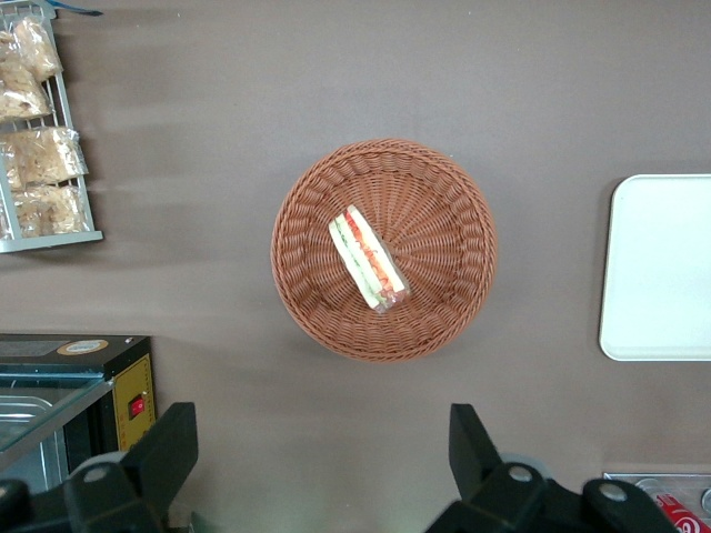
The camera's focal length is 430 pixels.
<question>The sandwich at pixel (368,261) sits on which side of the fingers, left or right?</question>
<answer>right</answer>
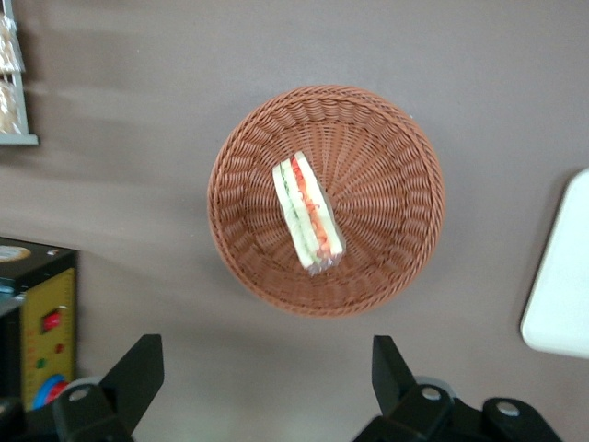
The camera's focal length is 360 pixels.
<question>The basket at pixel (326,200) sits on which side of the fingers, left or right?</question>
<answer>right</answer>
